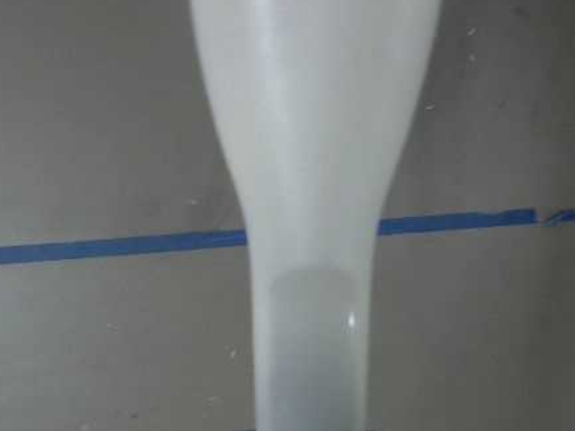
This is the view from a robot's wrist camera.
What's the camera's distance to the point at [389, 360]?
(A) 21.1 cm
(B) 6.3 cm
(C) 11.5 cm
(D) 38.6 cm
D

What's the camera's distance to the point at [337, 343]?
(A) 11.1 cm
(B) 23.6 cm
A

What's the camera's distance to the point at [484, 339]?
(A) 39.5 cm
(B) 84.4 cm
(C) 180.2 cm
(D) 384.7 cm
A

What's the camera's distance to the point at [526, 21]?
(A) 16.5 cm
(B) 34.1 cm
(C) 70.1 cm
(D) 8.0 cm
B

